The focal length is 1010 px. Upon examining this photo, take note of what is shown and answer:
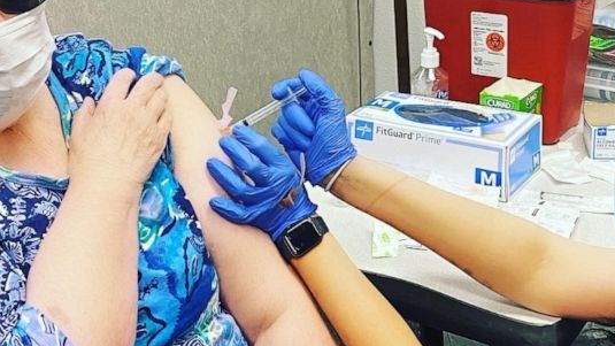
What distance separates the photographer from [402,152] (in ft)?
5.78

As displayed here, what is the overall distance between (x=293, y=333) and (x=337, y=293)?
79 millimetres

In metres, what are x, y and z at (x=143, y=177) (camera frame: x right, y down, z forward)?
(-0.20, 0.01, 1.26)

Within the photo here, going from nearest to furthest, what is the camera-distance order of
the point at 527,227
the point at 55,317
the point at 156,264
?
the point at 55,317 → the point at 156,264 → the point at 527,227

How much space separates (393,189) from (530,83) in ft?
1.73

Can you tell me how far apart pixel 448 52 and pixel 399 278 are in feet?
2.19

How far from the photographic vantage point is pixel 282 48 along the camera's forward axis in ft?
9.74

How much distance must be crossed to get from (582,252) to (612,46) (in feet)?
2.85

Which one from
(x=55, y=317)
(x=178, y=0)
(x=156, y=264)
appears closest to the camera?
(x=55, y=317)

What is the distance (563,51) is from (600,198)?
1.06 feet

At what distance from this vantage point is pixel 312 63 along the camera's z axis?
310 centimetres

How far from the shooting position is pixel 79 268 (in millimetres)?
1111

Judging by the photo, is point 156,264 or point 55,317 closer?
point 55,317

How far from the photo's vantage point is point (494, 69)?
1960 millimetres

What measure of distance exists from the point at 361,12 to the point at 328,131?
5.76 ft

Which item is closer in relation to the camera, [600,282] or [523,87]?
[600,282]

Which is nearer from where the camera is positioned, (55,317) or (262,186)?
(55,317)

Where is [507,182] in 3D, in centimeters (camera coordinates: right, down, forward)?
(34, 2, 169)

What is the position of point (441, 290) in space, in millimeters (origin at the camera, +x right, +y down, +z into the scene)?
(196, 170, 1470)

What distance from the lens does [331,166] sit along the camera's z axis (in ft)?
5.01

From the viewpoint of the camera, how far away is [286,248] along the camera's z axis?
1.39m

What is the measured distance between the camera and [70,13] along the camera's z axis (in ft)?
7.04

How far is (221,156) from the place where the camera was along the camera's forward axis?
141 cm
